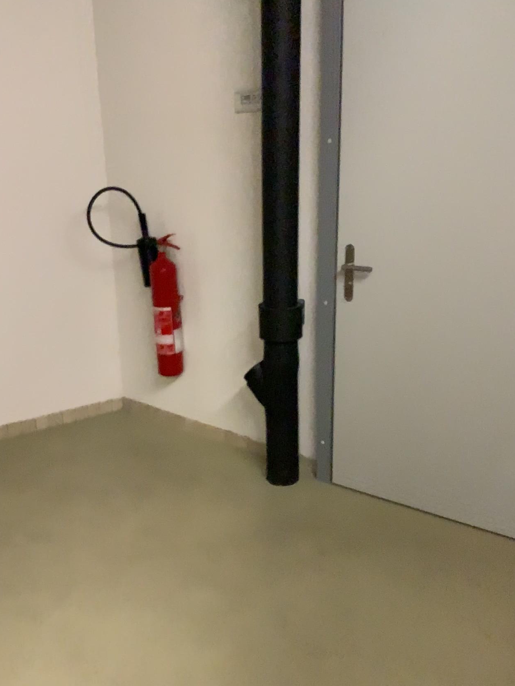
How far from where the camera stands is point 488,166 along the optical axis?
2280 mm

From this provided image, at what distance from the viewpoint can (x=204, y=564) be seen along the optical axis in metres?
2.44

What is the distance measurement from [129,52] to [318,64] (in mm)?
1124

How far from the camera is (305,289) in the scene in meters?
2.91

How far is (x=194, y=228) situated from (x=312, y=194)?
2.39 ft

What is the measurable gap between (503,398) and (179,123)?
194cm

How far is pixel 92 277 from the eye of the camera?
3.68 metres

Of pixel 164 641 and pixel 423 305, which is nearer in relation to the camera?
pixel 164 641

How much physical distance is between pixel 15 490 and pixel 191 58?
2.13 meters

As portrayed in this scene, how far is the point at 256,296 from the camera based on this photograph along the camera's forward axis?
3.10 m

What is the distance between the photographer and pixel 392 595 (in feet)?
7.40

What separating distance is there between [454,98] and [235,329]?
1468mm

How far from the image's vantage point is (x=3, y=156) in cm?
326

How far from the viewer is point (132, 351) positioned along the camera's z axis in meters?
3.80

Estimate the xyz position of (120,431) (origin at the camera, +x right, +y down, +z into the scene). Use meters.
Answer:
(-0.74, 0.48, 3.59)

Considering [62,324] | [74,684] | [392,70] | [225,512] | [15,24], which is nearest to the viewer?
[74,684]

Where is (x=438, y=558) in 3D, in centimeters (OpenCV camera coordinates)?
(67, 80, 244)

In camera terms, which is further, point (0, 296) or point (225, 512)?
point (0, 296)

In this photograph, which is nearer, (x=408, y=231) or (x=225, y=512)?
(x=408, y=231)

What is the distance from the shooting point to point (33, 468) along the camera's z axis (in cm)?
320

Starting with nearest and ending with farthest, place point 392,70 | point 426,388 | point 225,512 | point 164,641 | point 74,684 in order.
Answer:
point 74,684 < point 164,641 < point 392,70 < point 426,388 < point 225,512

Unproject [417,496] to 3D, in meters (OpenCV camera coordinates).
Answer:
(0.67, 0.64, 2.76)

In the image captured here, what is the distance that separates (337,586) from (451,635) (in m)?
0.41
